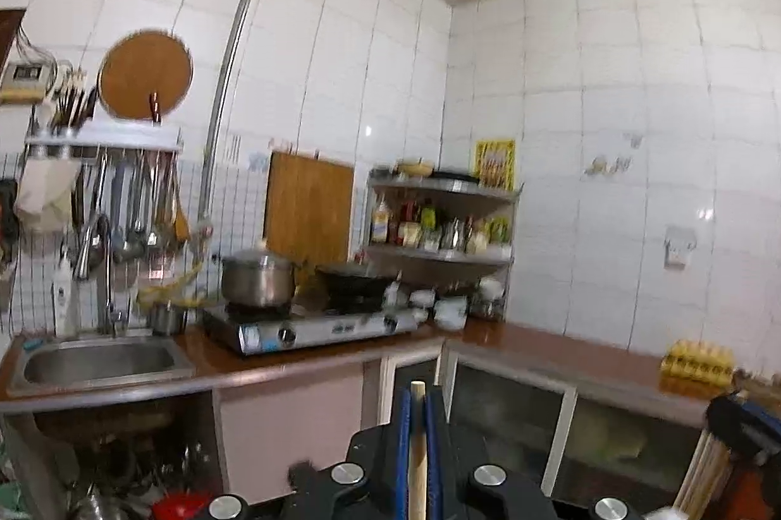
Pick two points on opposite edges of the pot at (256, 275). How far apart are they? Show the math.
Real size ~ 17.5 cm
Edge pixels: (258, 249), (258, 308)
Size in the image = 308 - 249 = 59 px
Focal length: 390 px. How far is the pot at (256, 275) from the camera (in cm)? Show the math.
Depth = focal length * real size / size in the image = 390 * 17.5 / 59 = 115.7 cm
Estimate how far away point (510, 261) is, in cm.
190.0
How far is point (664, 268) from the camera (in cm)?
143.4
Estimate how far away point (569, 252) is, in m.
1.74
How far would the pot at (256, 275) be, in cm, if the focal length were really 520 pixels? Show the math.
Depth = focal length * real size / size in the image = 520 * 17.5 / 59 = 154.2 cm
